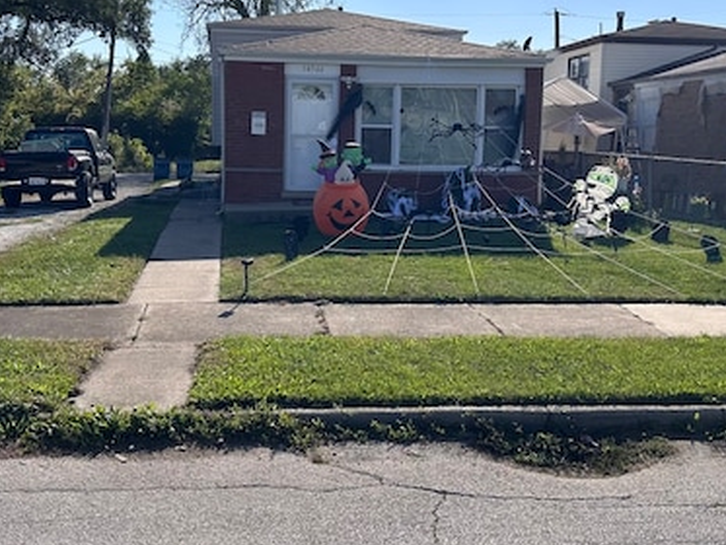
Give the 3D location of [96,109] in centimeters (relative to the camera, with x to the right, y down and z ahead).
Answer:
(-1263, -770, 4170)

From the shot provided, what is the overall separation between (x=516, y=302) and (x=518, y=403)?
3.50m

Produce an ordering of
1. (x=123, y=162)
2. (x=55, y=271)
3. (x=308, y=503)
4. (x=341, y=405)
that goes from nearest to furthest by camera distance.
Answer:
(x=308, y=503) → (x=341, y=405) → (x=55, y=271) → (x=123, y=162)

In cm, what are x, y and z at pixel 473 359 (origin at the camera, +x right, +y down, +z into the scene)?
(84, 65, 686)

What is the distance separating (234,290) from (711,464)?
17.7 feet

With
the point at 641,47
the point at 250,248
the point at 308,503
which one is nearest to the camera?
the point at 308,503

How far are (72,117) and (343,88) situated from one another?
93.5 ft

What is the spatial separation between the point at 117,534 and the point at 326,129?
12468 millimetres

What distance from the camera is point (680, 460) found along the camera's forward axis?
17.8 feet

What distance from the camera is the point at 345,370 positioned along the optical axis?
6.49m

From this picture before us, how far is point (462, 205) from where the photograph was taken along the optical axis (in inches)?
627

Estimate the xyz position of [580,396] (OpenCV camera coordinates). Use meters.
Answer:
(1.45, 0.82, 6.03)

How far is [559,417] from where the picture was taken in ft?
19.1

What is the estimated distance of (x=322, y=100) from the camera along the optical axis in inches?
630

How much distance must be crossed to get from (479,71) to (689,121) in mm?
6990

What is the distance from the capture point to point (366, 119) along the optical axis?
52.9ft

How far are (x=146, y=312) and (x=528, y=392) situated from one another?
406 cm

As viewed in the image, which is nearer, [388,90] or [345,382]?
[345,382]

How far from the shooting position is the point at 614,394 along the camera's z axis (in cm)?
610

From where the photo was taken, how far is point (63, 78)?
5504cm

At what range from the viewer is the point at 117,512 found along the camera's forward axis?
14.6ft

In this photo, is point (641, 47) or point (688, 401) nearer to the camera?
point (688, 401)

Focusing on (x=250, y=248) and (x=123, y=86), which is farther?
(x=123, y=86)
